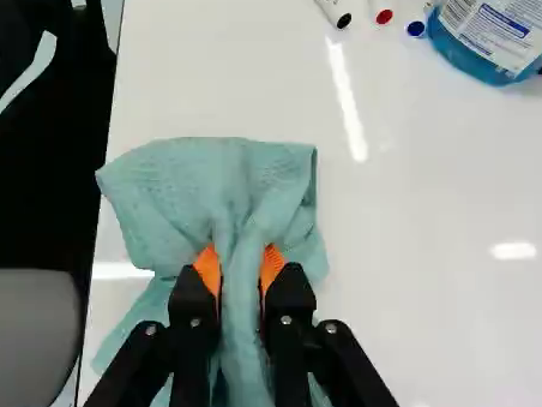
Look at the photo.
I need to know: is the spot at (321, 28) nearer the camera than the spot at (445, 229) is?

No.

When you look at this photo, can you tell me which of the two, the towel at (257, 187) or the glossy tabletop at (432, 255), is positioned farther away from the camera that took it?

From the camera's viewpoint, the farther of the towel at (257, 187) and the glossy tabletop at (432, 255) is the glossy tabletop.

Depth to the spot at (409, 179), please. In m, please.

The spot at (409, 179) lies at roughly 0.254 meters from the camera.

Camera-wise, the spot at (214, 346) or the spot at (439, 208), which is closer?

From the camera's viewpoint, the closer of the spot at (214, 346) and the spot at (439, 208) is the spot at (214, 346).

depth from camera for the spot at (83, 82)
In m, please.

The distance from the camera to the spot at (83, 82) comes out to 0.521 meters.

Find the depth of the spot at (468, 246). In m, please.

The spot at (468, 246) appears at a camera distance of 0.236 meters.

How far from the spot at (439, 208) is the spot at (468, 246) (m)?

The real-world distance between the spot at (468, 246) and the spot at (439, 208) is approximately 0.035 meters.

